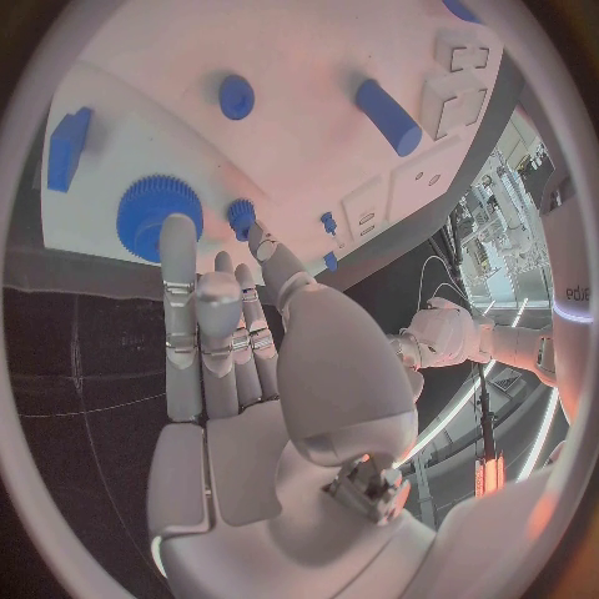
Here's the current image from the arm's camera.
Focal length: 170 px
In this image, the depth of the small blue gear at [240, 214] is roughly 11.4cm.
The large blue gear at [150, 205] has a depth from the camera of 6.8cm.
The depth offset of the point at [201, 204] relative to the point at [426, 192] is -10.1cm.
